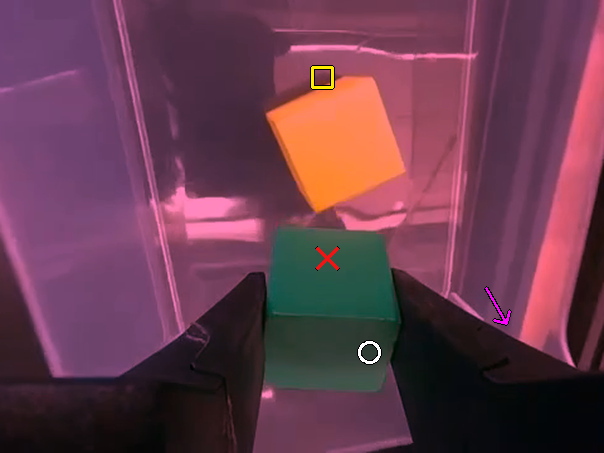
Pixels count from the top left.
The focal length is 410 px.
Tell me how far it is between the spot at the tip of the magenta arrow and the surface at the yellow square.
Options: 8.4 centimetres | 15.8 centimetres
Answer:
15.8 centimetres
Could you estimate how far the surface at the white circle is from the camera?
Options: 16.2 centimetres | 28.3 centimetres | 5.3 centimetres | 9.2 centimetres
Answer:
9.2 centimetres
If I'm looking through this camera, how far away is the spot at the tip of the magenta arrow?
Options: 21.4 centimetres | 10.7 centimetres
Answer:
21.4 centimetres
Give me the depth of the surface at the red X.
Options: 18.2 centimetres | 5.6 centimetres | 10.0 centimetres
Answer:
10.0 centimetres
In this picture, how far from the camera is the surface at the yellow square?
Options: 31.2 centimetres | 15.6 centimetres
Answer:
15.6 centimetres
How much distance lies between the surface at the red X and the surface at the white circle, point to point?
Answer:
2.4 centimetres
